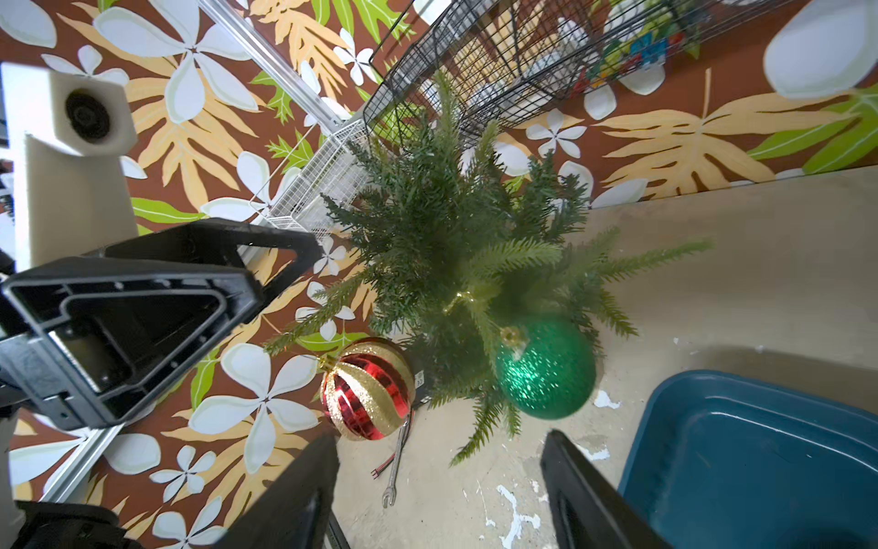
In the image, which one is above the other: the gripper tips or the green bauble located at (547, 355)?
The green bauble located at (547, 355).
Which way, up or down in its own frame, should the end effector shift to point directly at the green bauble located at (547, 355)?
Down.
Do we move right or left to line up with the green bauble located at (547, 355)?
Right.
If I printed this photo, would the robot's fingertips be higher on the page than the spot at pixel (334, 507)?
Yes.
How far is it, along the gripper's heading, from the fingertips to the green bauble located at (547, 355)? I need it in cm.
6.9 cm.
